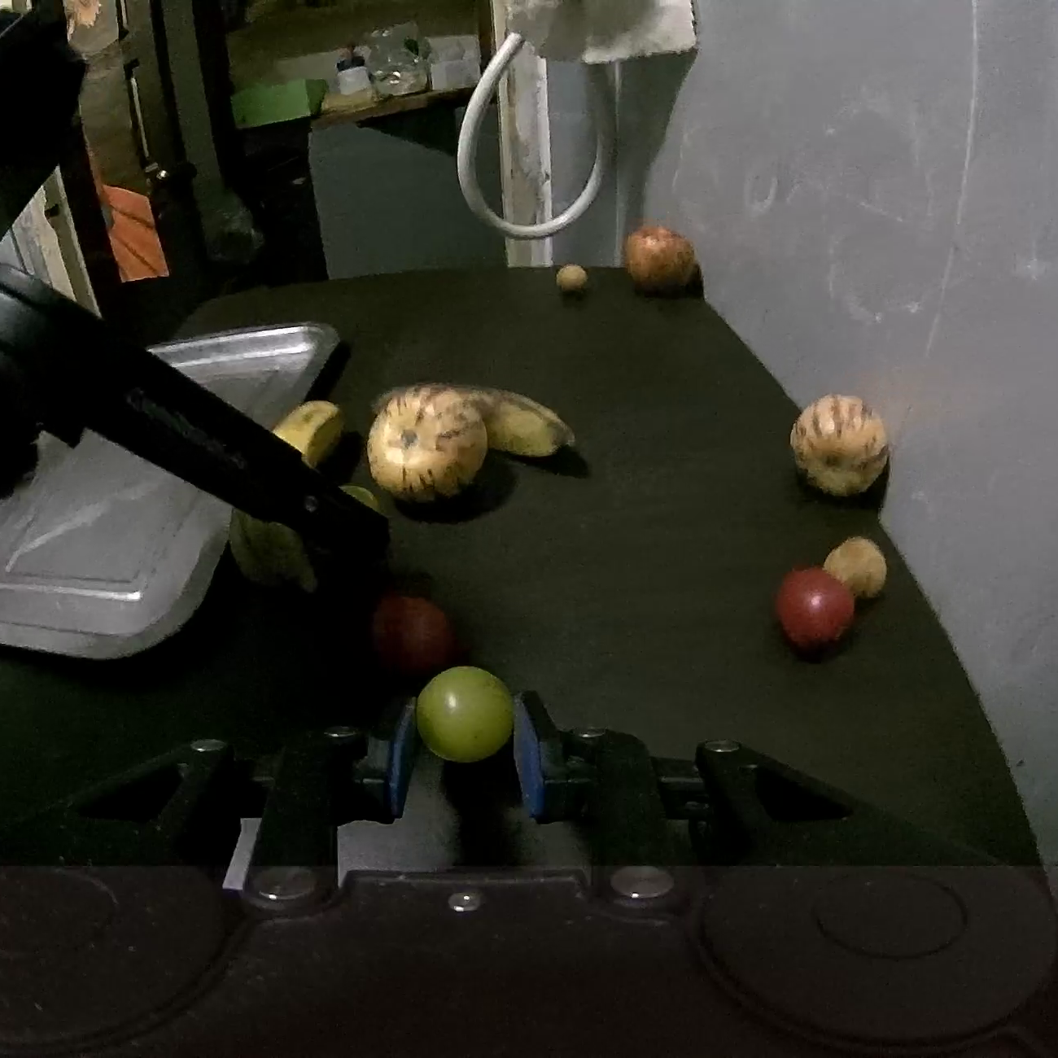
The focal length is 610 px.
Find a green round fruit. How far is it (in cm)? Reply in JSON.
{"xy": [464, 712], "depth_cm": 14.1}
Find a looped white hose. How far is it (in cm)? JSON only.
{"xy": [531, 163], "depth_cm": 69.7}
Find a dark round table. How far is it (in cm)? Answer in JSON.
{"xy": [621, 570], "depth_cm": 25.4}
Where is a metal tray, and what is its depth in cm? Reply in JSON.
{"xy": [76, 570], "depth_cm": 27.9}
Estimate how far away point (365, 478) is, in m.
0.312
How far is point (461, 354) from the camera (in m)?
0.412
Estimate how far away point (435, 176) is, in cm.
102.9
